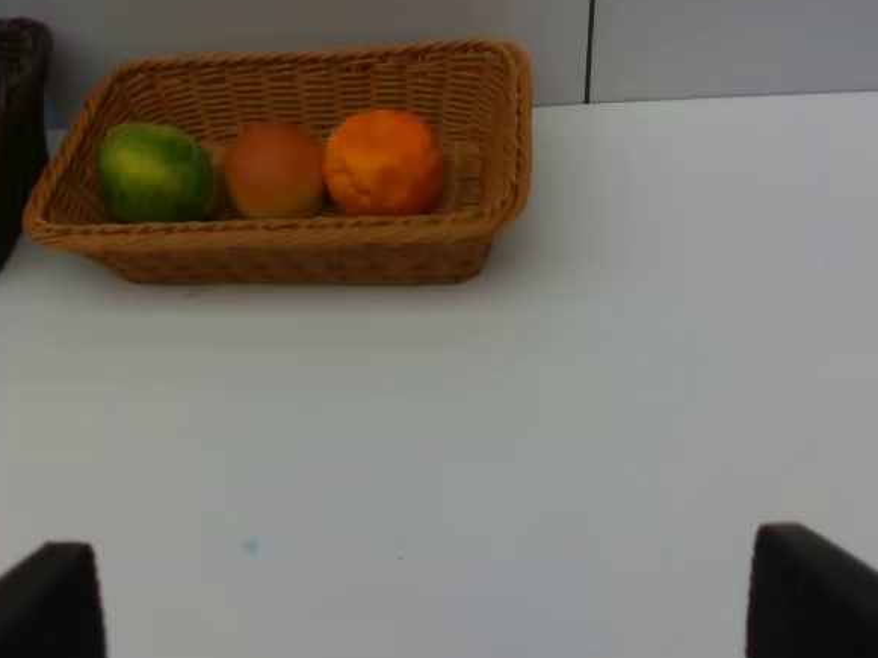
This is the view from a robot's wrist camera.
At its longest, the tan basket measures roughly 296 mm.
